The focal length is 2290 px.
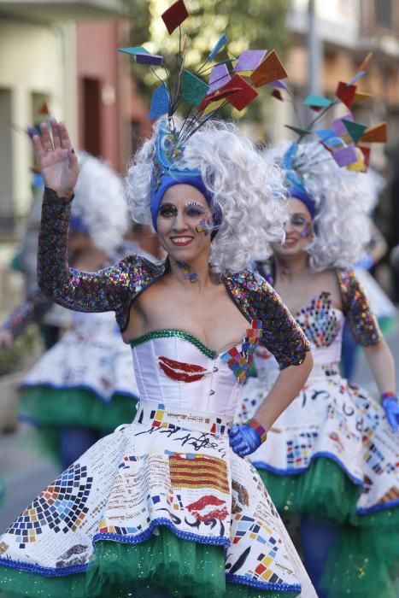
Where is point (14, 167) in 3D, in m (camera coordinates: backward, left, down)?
(-29.52, 2.38, -1.70)

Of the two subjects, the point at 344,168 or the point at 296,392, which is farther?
the point at 344,168

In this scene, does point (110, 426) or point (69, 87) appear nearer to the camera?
point (110, 426)

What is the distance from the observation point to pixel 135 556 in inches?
244

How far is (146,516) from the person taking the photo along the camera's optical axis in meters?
6.32

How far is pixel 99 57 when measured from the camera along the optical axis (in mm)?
35503

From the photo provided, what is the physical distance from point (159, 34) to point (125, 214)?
12628 mm

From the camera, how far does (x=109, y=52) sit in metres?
36.5

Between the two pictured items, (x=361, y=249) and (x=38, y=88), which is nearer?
(x=361, y=249)

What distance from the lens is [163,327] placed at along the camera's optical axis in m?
6.91

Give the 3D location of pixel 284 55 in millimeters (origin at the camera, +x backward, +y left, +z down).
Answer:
(-29850, -1113, -3176)

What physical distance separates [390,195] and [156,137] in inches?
766

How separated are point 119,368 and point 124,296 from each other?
4.91m

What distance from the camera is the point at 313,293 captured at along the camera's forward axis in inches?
369

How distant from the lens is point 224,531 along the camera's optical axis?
20.7 ft

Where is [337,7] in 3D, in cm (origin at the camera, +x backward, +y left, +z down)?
(-5914, -355, -753)

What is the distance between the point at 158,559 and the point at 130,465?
493 millimetres

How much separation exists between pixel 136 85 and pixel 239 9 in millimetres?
3119

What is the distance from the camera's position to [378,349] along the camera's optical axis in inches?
362

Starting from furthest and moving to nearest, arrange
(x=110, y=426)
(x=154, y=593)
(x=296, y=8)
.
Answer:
1. (x=296, y=8)
2. (x=110, y=426)
3. (x=154, y=593)

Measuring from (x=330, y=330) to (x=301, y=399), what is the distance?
32 centimetres

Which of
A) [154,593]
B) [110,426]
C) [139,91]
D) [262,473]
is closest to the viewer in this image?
[154,593]

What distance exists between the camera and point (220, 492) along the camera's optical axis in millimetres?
6491
